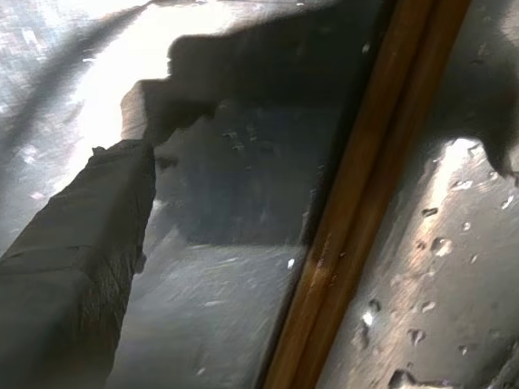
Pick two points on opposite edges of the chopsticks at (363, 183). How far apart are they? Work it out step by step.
Real span ≈ 1.6 cm
Opposite edges: (337, 173), (393, 194)
Span in pixels = √((393 - 337)² + (194 - 173)²) = 60 px
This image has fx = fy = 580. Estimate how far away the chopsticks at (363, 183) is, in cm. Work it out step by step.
Depth = focal length · real span / span in pixels = 580 · 1.6 / 60 = 15.5 cm
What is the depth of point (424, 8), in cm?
14.1
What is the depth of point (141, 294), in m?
0.18
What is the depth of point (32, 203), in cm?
15.9
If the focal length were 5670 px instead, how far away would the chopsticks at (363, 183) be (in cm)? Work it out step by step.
Depth = focal length · real span / span in pixels = 5670 · 1.6 / 60 = 151.2 cm
